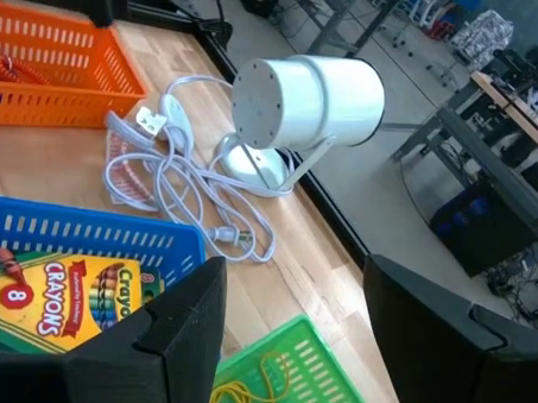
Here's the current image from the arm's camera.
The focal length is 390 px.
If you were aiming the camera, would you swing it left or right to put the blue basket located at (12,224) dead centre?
left
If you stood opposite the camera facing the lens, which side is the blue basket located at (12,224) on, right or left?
right
